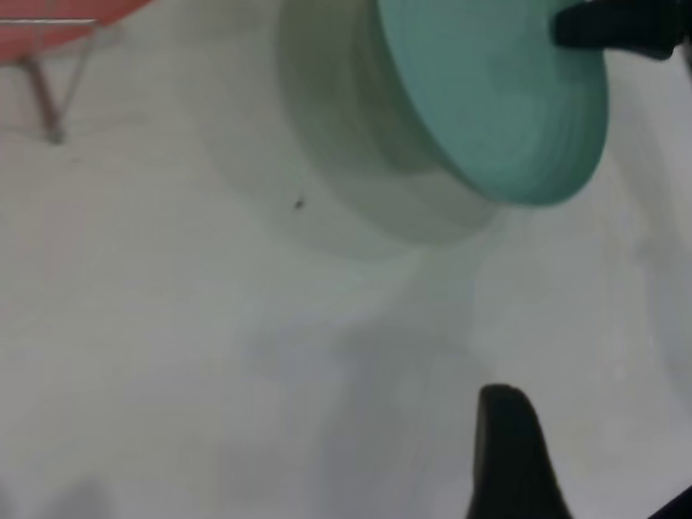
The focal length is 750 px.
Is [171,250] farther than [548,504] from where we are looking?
Yes

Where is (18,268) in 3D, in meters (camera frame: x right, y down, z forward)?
(-0.139, 0.004, 0.325)

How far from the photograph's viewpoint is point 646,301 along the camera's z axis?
59.0 cm

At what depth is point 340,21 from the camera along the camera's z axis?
476 mm

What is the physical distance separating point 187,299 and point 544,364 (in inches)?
10.06

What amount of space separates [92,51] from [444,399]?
26.8 cm

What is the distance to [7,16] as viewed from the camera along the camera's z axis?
336mm

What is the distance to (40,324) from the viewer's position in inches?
12.74

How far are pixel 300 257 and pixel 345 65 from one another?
0.444 ft

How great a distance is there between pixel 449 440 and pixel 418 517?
4.9 cm

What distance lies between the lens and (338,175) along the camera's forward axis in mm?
441

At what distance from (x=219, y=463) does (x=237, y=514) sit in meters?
0.025

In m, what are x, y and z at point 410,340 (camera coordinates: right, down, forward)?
(0.038, 0.048, 0.439)

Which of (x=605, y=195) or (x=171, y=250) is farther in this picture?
(x=605, y=195)

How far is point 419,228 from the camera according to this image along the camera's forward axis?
0.468 metres

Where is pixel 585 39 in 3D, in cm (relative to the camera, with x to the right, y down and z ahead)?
(14.9, -13.7, 46.8)

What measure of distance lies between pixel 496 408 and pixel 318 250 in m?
0.307

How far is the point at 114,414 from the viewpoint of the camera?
13.00 inches

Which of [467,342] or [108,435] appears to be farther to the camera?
[467,342]

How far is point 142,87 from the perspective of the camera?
384 mm

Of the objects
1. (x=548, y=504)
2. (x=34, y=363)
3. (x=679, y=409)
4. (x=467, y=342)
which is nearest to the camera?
(x=548, y=504)

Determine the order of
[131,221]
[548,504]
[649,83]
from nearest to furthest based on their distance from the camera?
[548,504]
[131,221]
[649,83]

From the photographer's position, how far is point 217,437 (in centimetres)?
35.4
